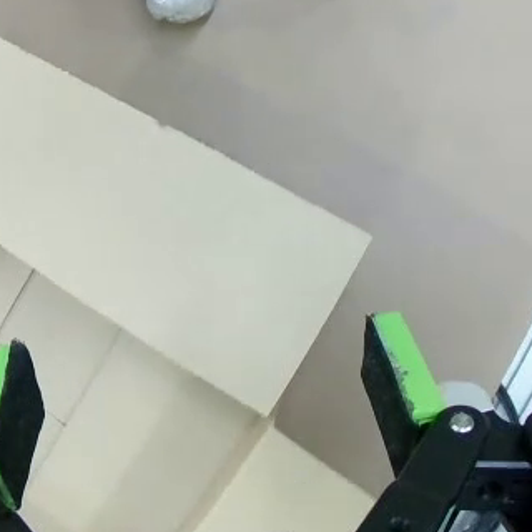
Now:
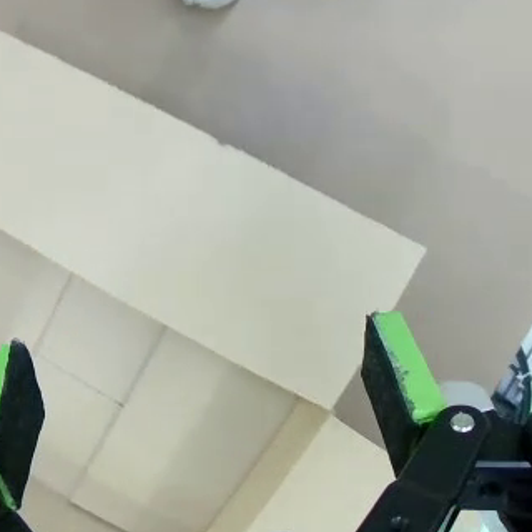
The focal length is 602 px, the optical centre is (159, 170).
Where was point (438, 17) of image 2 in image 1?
[404, 33]
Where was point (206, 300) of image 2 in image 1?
[139, 285]
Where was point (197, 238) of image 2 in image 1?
[133, 219]
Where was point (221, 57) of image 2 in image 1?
[188, 72]
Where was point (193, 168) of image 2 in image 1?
[134, 148]
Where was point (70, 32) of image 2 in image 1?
[49, 48]
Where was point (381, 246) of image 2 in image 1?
[323, 231]
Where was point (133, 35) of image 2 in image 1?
[107, 51]
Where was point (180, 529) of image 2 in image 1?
out of view
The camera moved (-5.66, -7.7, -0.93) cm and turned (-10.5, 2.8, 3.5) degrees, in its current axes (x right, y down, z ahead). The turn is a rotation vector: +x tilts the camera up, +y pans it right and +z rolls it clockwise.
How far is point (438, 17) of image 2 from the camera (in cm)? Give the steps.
Same point in image 1: (404, 33)
Lens distortion: too large to triangulate
Depth by eye ≈ 42.9 cm
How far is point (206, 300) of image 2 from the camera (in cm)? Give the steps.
Same point in image 1: (139, 285)
Lens distortion: small
Corrected for the turn = (139, 285) rotated by (10.5, -2.8, -3.5) degrees = (114, 175)
Disparity in y = 175 - 300 = -125 px
Pixels from centre = 175 - 170 = 5 px
Depth = (focal length * move down - pixels from centre * move ahead) / disparity = (602 * (-7.7) - 5 * (-0.93)) / (-125) = (-4635.4 - (-4.65)) / (-125) = -4630.75 / (-125) = 37.0 cm
